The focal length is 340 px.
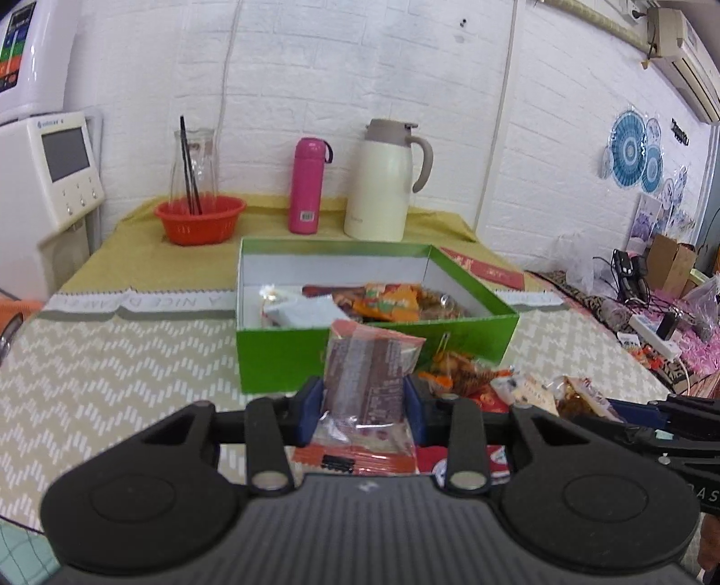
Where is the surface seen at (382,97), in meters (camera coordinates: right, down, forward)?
(0.047, -0.436, 0.664)

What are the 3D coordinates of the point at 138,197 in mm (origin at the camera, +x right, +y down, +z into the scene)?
(-494, -214, 614)

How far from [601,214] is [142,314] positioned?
4.452 ft

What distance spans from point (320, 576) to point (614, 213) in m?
1.42

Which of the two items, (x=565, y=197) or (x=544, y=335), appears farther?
(x=565, y=197)

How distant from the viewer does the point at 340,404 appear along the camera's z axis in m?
0.14

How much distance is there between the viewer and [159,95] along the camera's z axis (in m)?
0.53

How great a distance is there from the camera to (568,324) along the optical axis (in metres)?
0.48

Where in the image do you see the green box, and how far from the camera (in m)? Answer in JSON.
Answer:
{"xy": [281, 362], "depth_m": 0.263}

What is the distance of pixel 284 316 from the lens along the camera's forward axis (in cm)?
31.9

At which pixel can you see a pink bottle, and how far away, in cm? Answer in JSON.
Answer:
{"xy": [308, 184], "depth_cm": 64.7}

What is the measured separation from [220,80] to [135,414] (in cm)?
64.4

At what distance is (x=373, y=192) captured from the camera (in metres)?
0.66

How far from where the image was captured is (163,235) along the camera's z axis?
574 mm

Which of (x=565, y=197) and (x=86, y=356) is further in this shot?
(x=565, y=197)

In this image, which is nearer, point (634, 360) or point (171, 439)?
point (171, 439)

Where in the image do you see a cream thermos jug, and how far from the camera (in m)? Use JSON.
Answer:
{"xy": [383, 179], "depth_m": 0.644}

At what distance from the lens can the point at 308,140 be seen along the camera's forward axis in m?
0.62

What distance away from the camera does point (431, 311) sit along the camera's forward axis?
0.36 metres

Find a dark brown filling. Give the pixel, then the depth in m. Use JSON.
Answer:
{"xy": [367, 379], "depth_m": 0.144}

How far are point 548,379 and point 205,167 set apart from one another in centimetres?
63.4

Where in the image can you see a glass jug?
(203, 172)
